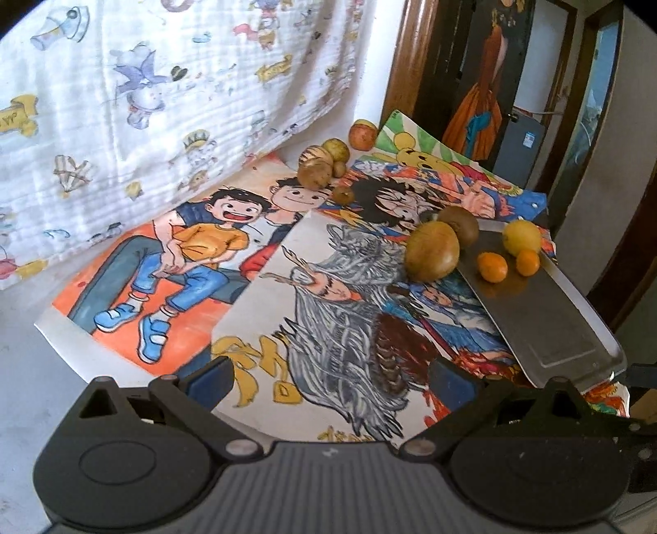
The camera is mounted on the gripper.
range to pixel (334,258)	11.3 in
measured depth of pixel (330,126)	23.1 in
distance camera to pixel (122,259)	9.1 in
